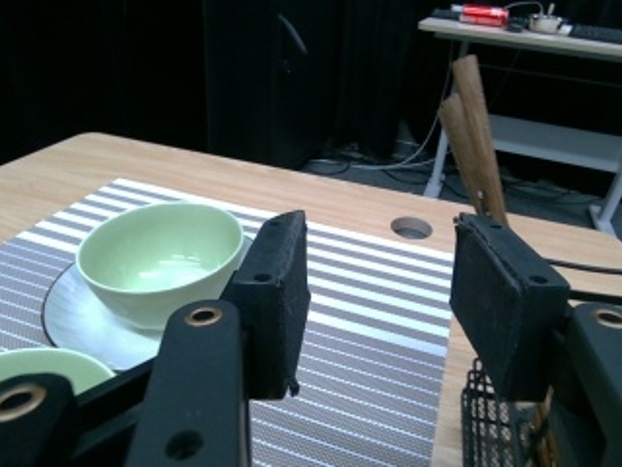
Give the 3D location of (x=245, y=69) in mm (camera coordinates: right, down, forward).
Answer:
(-229, -589, 1533)

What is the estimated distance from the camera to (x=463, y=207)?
53.8cm

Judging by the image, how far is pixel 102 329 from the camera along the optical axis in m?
0.347

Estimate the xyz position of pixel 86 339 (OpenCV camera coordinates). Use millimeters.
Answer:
(-168, 80, 333)

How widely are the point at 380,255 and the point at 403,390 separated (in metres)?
0.166

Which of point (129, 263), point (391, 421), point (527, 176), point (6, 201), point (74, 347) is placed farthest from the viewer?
point (527, 176)

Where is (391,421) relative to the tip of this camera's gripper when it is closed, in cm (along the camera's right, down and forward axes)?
(3.8, 12.3, 17.6)

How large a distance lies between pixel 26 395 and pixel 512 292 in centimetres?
7.4

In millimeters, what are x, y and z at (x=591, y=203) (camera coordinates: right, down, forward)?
(1318, -142, 1869)

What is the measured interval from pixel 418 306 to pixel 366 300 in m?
0.048

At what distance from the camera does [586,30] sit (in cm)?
128.6

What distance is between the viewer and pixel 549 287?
68 millimetres

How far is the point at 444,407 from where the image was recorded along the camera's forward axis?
11.62 inches

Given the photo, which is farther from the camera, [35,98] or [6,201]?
[35,98]

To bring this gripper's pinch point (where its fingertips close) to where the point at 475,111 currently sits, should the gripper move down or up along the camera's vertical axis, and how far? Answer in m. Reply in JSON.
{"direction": "up", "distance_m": 0.064}

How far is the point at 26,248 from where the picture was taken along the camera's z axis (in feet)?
1.473

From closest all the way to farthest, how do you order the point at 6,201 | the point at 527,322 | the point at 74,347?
the point at 527,322
the point at 74,347
the point at 6,201

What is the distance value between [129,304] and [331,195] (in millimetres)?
315

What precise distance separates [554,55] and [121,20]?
1610 mm

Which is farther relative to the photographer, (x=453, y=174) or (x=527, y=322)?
(x=453, y=174)

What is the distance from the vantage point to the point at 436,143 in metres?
2.037

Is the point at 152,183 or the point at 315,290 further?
the point at 152,183

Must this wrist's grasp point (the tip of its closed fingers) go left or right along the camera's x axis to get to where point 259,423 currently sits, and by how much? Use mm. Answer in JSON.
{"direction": "left", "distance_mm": 53}

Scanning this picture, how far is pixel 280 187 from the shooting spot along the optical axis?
1.866 feet

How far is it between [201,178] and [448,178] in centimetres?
167.1

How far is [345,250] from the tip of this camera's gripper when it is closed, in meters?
0.343

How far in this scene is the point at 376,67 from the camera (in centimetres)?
199.5
